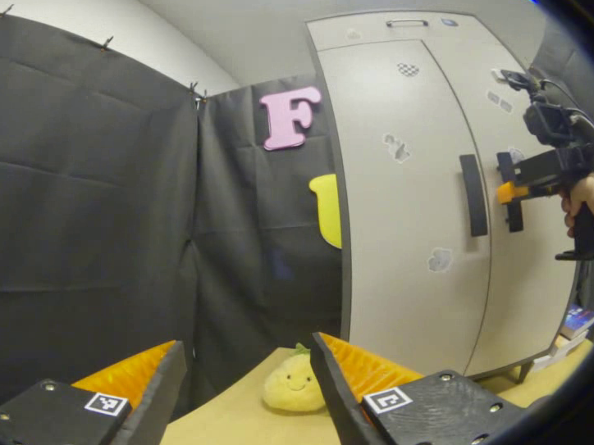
Looking through the camera, the yellow plush toy @ <291, 386> is about 45.0 centimetres away.
Ranking the spot at pixel <107, 165> and the spot at pixel <162, 107> by depth, the farther comes out as the spot at pixel <162, 107>.
From the viewpoint of this photo, the spot at pixel <81, 110> is 43.0 centimetres away.
